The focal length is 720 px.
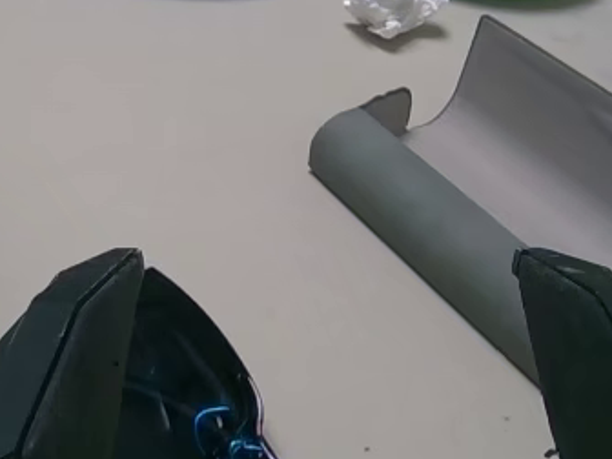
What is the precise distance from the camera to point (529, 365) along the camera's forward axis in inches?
9.20

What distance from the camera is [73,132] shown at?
0.275 meters

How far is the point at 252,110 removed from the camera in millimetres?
309

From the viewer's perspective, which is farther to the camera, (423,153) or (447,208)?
(423,153)

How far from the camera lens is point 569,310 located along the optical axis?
0.107m

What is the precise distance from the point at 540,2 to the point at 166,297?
33.4cm

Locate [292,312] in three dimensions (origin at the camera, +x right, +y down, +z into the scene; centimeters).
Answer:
(-0.5, 2.7, 23.6)

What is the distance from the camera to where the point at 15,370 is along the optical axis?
0.086 meters

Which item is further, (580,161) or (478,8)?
(478,8)

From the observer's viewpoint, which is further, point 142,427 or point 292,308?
point 292,308

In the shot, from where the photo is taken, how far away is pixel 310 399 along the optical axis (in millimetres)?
214

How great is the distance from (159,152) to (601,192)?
17.4 centimetres

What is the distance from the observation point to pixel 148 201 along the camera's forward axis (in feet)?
0.846

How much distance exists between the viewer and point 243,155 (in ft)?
0.940

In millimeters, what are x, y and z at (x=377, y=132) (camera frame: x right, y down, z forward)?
(27, -37, 274)

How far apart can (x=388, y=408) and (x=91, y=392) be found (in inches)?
5.34

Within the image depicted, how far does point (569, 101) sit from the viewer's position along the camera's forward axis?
286 millimetres

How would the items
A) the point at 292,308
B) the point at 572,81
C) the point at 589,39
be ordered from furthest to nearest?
1. the point at 589,39
2. the point at 572,81
3. the point at 292,308

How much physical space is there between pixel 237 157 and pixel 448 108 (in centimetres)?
10.4

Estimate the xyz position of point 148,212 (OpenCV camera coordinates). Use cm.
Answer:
(-5.6, -0.6, 25.4)

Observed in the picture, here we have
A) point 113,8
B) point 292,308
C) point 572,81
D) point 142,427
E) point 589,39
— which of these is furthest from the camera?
point 589,39

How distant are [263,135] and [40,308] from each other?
0.208m

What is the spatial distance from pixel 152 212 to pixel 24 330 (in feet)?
0.539
